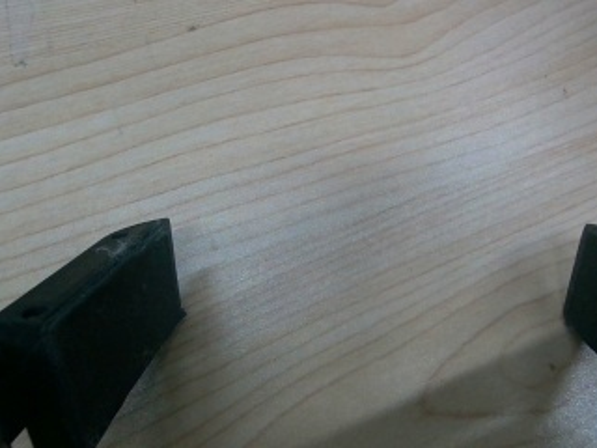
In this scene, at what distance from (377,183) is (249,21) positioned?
2.99 inches

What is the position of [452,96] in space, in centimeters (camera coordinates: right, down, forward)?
(4.7, -3.9, 12.0)

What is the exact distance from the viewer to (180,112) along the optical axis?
0.407 feet

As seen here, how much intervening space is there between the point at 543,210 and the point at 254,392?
3.38 inches

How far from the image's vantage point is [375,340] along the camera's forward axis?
9.2 centimetres

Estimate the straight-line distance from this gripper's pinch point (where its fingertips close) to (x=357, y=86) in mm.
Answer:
51

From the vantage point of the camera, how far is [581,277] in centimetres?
7.6

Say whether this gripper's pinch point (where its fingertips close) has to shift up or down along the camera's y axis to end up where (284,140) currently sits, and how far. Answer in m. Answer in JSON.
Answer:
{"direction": "up", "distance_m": 0.031}

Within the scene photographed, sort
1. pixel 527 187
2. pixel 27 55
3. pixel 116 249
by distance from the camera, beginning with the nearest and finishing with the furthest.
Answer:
1. pixel 116 249
2. pixel 527 187
3. pixel 27 55

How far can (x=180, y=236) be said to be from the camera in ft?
0.35

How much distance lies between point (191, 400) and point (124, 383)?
0.02 metres

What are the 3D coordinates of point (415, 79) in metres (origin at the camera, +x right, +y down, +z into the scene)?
(0.037, -0.045, 0.124)

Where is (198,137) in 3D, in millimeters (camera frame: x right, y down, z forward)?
(-28, -25, 120)

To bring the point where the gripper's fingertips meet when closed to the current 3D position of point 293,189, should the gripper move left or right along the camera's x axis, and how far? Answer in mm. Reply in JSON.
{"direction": "left", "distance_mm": 21}

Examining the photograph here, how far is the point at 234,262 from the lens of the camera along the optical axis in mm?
103

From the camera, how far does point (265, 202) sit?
10.9 centimetres

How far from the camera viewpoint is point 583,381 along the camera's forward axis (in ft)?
0.28

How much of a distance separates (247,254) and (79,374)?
48 millimetres

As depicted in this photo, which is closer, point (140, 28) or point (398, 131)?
point (398, 131)

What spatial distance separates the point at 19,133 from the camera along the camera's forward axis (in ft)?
0.41

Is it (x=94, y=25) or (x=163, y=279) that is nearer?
(x=163, y=279)

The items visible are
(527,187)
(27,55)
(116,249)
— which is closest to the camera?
(116,249)

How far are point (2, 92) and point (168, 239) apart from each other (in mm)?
91

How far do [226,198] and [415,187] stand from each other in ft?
0.17

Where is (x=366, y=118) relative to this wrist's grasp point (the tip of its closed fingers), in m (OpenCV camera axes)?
(0.001, -0.039, 0.006)

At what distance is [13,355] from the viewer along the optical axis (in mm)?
58

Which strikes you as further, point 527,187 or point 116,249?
point 527,187
